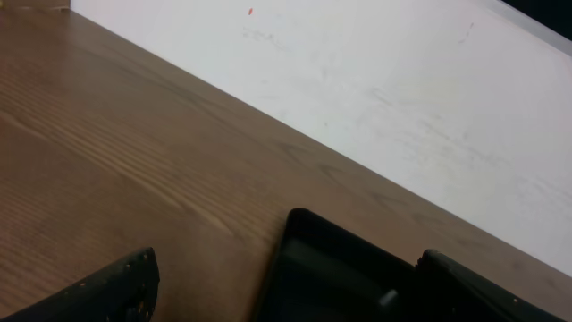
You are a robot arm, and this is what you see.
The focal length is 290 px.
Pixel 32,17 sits 49.0 centimetres from the camera.
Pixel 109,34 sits 57.0 centimetres from the camera.
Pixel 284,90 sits 57.3 centimetres from the camera.
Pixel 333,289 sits 31.8 centimetres from the camera.
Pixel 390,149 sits 60.0 centimetres from the camera.
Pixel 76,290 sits 6.4 centimetres from the camera.
